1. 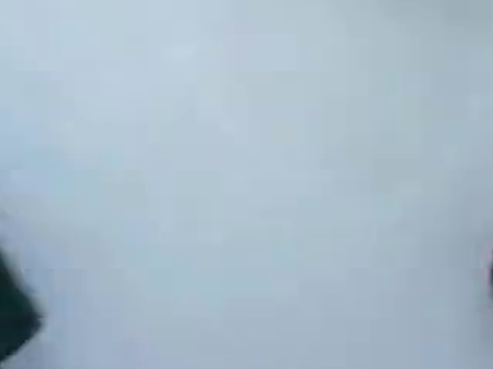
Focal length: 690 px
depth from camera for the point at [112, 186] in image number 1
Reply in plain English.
Estimated at 259 millimetres.
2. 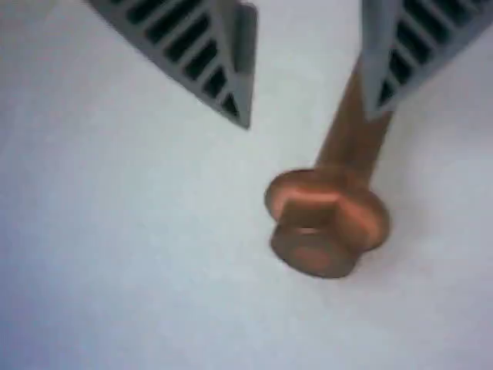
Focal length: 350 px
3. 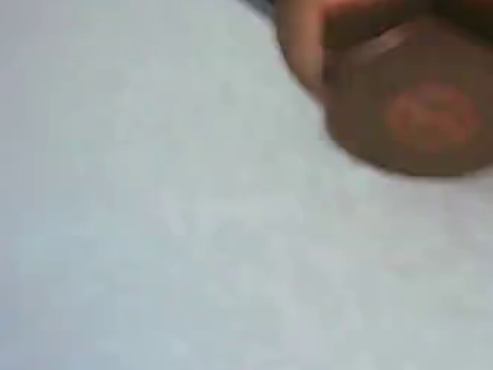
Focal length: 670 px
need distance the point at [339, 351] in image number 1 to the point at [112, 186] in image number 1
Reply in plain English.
The distance is about 108 millimetres.
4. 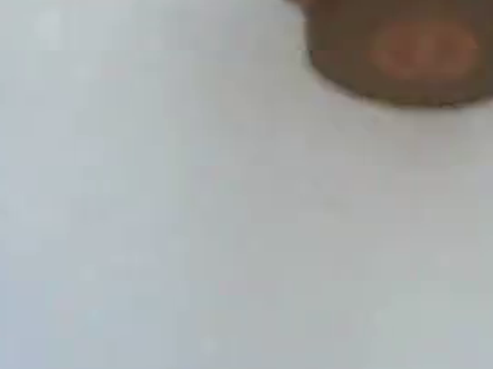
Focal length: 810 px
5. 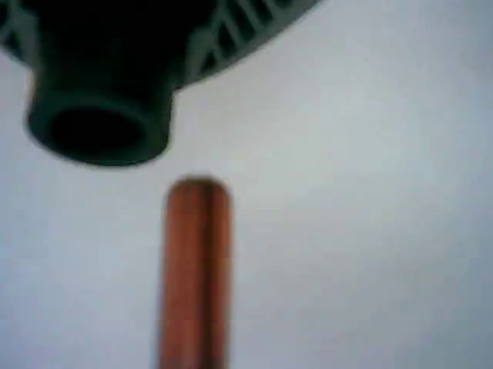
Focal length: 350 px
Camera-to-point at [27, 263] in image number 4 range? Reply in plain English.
It's roughly 145 millimetres from the lens.
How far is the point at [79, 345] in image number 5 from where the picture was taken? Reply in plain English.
Depth: 181 millimetres.
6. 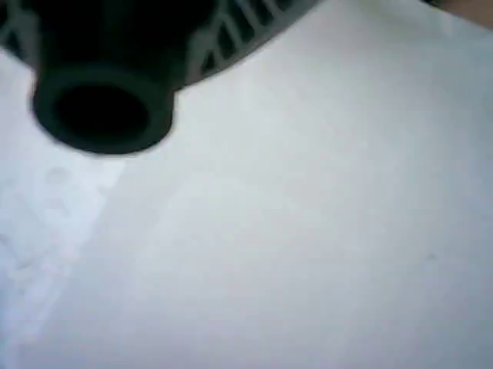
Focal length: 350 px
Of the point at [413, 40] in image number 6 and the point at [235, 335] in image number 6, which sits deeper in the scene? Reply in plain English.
I think the point at [235, 335] in image number 6.
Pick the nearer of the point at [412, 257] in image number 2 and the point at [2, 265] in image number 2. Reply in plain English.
The point at [2, 265] in image number 2 is closest.
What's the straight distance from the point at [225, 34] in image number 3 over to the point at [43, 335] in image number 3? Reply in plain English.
Around 67 millimetres, point to point.
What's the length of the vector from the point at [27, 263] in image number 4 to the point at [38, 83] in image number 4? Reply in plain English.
~35 millimetres
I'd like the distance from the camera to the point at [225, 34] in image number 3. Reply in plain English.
That's 117 millimetres.
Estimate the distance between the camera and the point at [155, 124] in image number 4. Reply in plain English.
Depth: 132 millimetres.
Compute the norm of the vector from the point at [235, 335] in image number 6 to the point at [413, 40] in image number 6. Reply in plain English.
About 229 millimetres, straight-line.
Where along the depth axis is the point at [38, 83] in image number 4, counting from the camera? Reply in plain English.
Roughly 129 millimetres.
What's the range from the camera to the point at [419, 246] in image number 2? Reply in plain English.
Looks like 179 millimetres.
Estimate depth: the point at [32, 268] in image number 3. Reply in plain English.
About 123 millimetres from the camera.
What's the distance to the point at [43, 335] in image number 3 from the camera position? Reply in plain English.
129 millimetres from the camera.
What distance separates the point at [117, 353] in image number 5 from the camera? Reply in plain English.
It's roughly 180 millimetres from the lens.
